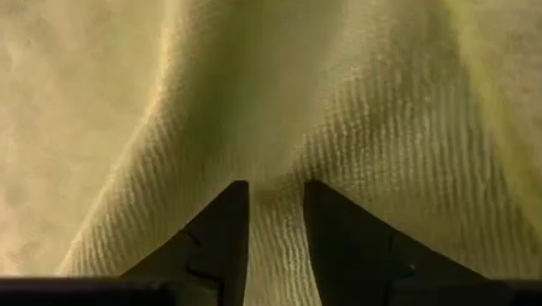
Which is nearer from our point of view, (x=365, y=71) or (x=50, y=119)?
(x=365, y=71)

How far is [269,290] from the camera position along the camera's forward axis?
11.9 cm

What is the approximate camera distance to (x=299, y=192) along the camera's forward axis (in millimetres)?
111

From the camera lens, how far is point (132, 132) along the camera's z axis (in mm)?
132

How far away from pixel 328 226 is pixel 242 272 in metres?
0.020

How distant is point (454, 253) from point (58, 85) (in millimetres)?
143

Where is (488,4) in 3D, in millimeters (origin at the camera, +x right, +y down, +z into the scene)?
(48, -33, 88)

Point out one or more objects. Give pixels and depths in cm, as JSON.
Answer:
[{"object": "lime towel", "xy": [274, 173], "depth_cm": 11.2}]

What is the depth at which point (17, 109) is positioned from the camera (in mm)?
154

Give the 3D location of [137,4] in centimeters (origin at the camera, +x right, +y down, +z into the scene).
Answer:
(-4.4, -4.9, 12.4)

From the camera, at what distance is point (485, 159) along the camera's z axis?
0.307 feet

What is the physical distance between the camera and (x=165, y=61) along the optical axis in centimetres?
11.8

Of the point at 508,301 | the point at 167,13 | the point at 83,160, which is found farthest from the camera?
the point at 83,160

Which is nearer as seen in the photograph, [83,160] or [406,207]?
[406,207]

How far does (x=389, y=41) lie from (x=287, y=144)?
0.037 meters

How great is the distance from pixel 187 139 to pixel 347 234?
61 mm

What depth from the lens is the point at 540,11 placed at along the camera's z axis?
8.5cm

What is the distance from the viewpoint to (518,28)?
0.087 m
